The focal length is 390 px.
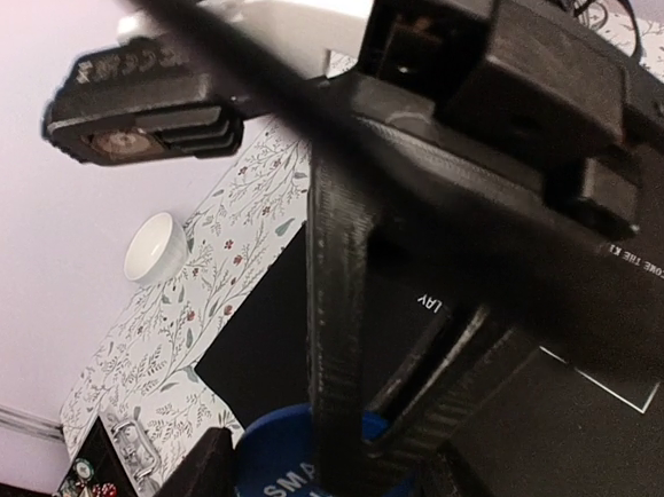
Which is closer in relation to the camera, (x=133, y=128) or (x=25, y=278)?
(x=133, y=128)

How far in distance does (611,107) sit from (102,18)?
60.0 centimetres

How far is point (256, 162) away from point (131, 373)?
397mm

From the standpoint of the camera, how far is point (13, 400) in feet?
1.736

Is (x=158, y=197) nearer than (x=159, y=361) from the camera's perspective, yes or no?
No

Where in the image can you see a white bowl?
(155,246)

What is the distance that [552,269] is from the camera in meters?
0.070

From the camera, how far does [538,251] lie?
0.228 ft

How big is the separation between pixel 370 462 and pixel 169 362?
0.498 metres

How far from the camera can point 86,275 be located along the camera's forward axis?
22.01 inches

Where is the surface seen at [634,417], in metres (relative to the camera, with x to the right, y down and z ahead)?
(0.230, 0.127, 0.215)

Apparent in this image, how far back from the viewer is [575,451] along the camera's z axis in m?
0.229

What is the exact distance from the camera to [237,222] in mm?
568

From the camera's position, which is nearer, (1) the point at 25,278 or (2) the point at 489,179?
(2) the point at 489,179

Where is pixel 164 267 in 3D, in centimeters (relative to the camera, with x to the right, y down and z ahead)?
(-24.5, 2.8, 53.6)

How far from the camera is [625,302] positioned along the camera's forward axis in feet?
0.848

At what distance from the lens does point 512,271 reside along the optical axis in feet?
0.236

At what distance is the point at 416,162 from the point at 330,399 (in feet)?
0.161
